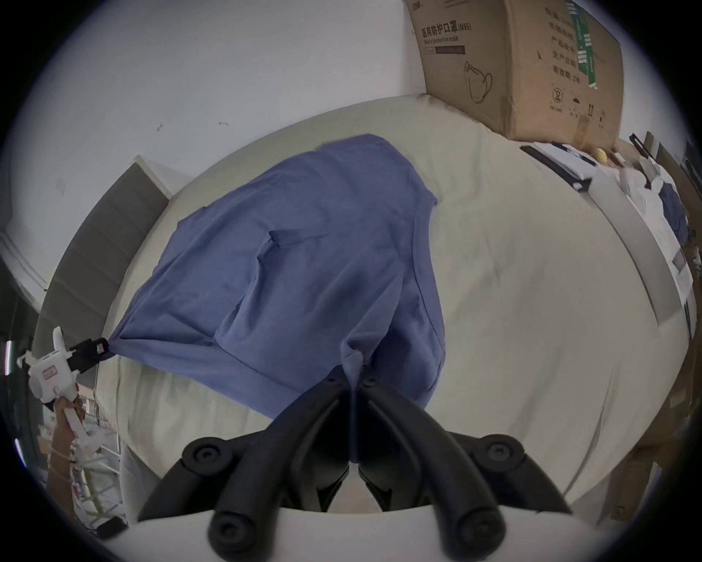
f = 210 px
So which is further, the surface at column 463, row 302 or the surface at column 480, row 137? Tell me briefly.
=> Looks like the surface at column 480, row 137.
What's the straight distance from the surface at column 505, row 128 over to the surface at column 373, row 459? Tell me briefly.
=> About 600 millimetres.
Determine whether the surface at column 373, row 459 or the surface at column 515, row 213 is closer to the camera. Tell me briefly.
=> It looks like the surface at column 373, row 459 is nearer.
